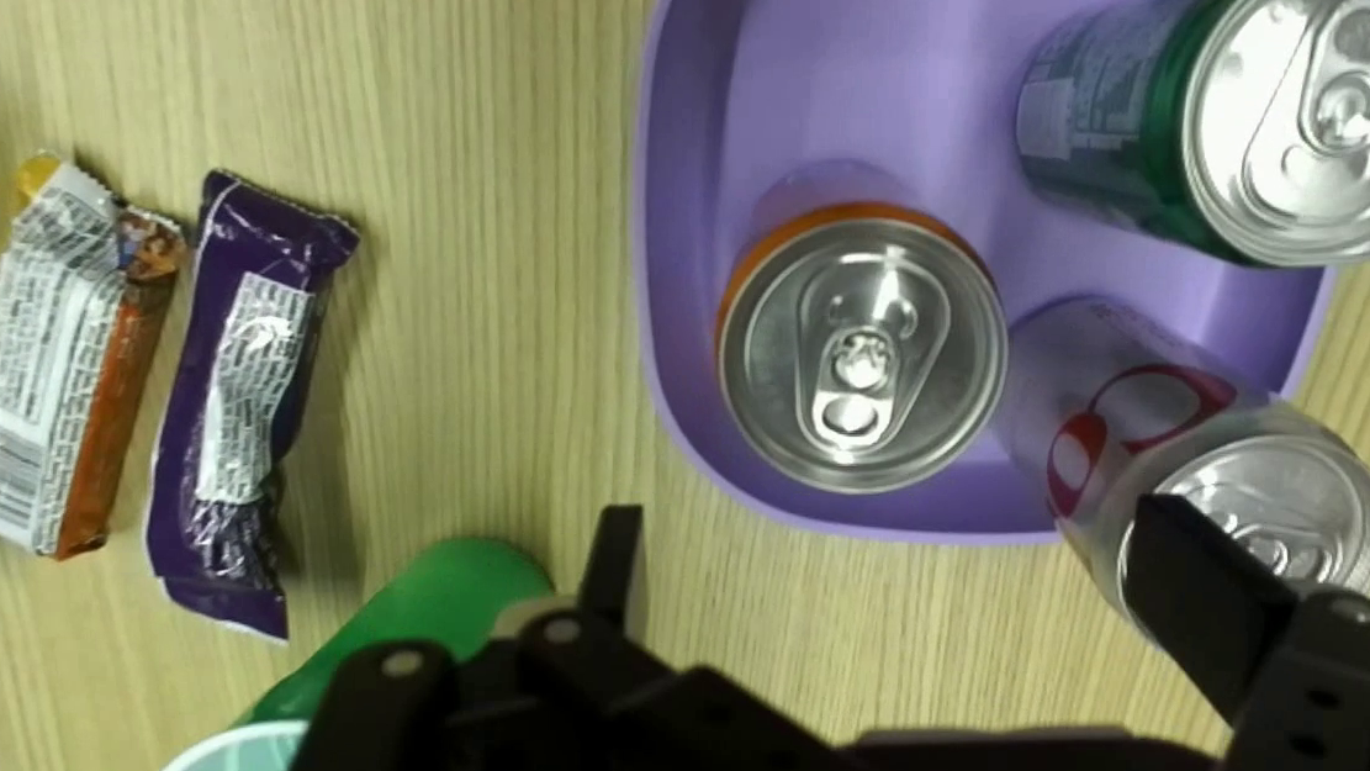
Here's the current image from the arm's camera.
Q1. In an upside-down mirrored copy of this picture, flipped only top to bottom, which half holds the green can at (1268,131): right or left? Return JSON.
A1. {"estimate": "right"}

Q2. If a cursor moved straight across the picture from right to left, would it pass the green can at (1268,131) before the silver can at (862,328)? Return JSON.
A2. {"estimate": "yes"}

